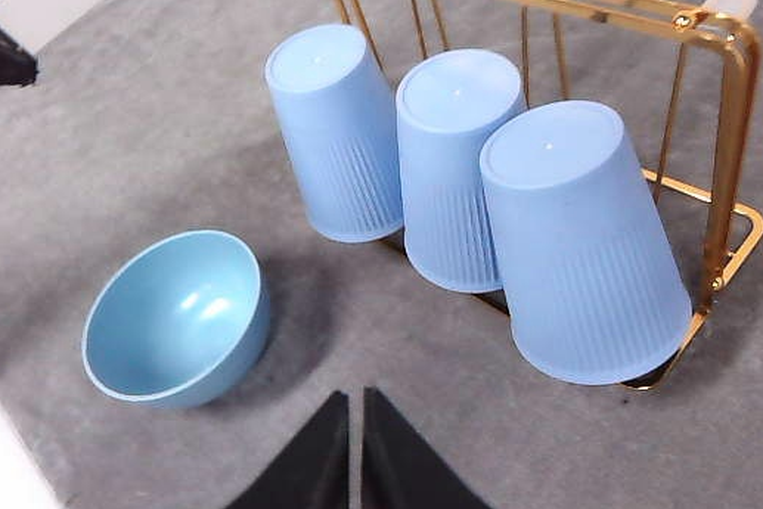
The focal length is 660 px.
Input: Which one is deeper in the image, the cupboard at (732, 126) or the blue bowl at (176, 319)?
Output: the blue bowl
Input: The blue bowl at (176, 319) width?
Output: 11.9 cm
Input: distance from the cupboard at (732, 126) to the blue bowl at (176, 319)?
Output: 34.3 cm
